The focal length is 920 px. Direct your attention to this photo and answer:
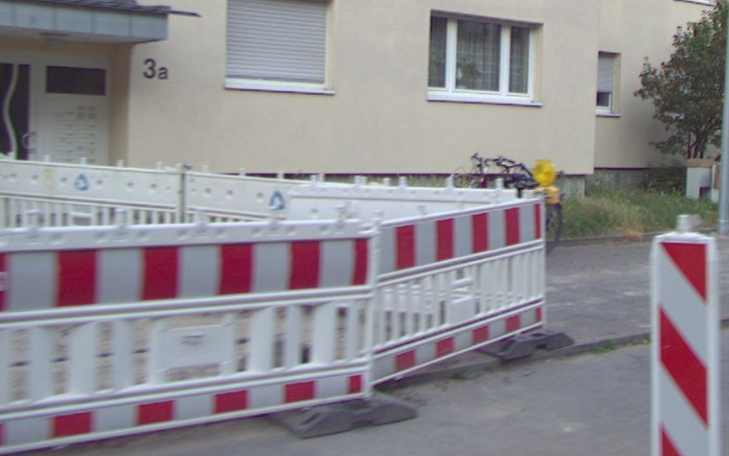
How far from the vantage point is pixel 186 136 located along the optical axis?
12324 millimetres

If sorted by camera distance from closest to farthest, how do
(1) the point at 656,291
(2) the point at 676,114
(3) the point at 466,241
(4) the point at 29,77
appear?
(3) the point at 466,241, (1) the point at 656,291, (4) the point at 29,77, (2) the point at 676,114

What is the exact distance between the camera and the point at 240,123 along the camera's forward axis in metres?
12.7

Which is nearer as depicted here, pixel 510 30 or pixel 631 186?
pixel 510 30

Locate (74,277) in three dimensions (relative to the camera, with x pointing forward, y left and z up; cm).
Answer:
(419, 130, -21)

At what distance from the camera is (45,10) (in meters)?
10.1

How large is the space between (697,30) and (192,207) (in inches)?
542

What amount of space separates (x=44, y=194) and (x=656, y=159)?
52.4 ft

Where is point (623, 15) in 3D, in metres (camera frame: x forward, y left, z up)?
(20.40, -5.82, 4.60)

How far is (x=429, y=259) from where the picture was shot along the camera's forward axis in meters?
5.61

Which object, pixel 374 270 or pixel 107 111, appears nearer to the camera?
pixel 374 270

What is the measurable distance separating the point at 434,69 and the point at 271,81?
3133mm

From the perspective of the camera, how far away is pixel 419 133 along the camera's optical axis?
1446 cm

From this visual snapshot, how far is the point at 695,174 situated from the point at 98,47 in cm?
1250

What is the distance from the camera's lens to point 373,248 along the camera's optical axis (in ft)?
16.7

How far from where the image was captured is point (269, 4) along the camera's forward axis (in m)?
13.0

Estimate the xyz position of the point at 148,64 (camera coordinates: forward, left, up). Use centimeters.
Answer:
(1189, 280, 204)

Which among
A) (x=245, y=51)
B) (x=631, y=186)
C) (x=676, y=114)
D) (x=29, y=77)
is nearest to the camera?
(x=29, y=77)

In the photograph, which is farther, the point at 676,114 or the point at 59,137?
the point at 676,114

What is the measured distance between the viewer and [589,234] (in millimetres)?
12949

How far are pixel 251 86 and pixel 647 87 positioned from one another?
10.4 metres

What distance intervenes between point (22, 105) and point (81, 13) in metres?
2.08

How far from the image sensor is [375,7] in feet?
45.1
